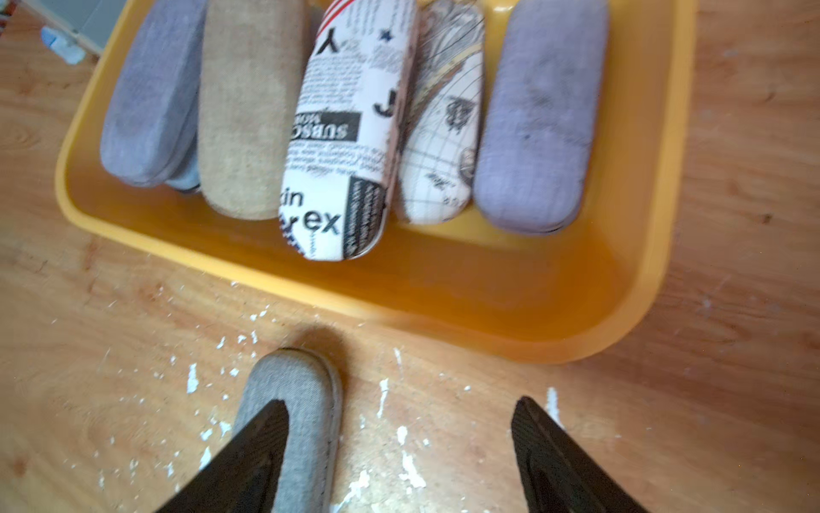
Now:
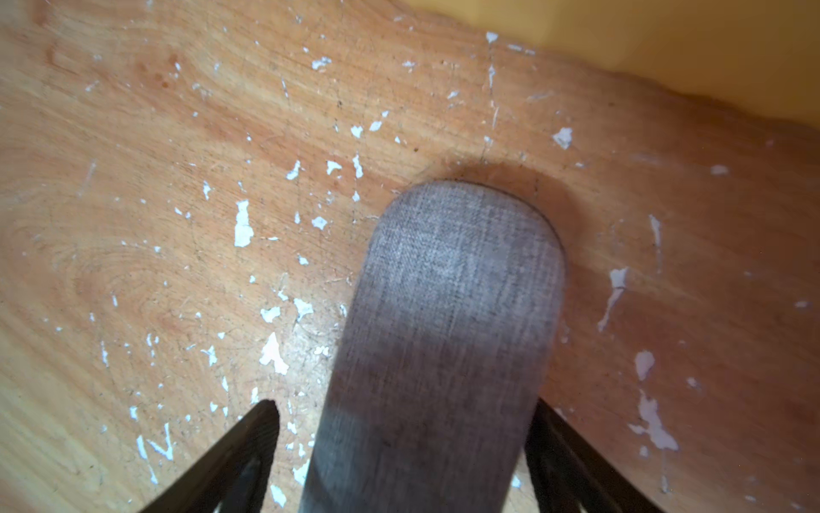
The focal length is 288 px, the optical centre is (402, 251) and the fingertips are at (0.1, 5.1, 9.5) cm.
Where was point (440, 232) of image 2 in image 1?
[269, 381]
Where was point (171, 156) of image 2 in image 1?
[154, 340]
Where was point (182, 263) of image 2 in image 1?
[156, 408]
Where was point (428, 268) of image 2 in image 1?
[262, 401]
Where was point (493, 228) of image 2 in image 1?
[290, 377]
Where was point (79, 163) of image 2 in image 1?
[100, 350]
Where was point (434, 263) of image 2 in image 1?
[265, 398]
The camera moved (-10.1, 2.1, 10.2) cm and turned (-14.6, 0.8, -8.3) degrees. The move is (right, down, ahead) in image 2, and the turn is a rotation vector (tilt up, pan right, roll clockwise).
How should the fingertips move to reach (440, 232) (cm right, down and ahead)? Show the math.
Same point in image 1: (269, 381)
Lens distortion: small
With the camera's turn undone = (269, 381) rotated by (14.6, -0.8, 8.3) degrees = (262, 282)
Parallax in x = 262 - 440 = -178 px
Pixels from centre = 262 - 402 = -140 px
Depth = (focal length · move right - pixels from centre · move ahead) / parallax = (288 · (-10.1) - (-140) · 10.2) / (-178) = (-2908.8 - (-1428)) / (-178) = -1480.8 / (-178) = 8.3 cm
Right of the camera = (x - centre x) · depth / focal length = (440 - 402) · 8.3 / 288 = 1.1 cm
Down from the camera = (y - centre y) · depth / focal length = (232 - 251) · 8.3 / 288 = -0.5 cm
From the fingertips = (right, down, depth) - fingertips = (1.1, -0.5, 8.3) - (0.1, 5.1, 9.5) = (1.0, -5.6, -1.2) cm
Between the fingers? no
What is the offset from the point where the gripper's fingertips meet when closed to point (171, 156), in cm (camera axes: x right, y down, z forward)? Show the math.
Same point in image 1: (154, 340)
Lens distortion: small, but non-square pixels can throw off triangulation
Estimated depth ≈ 14.0 cm
Right of the camera ≈ -11.2 cm
Down from the camera ≈ -4.3 cm
From the fingertips = (right, down, depth) - fingertips = (-11.2, -4.3, 14.0) - (0.1, 5.1, 9.5) = (-11.3, -9.4, 4.5) cm
Between the fingers? no
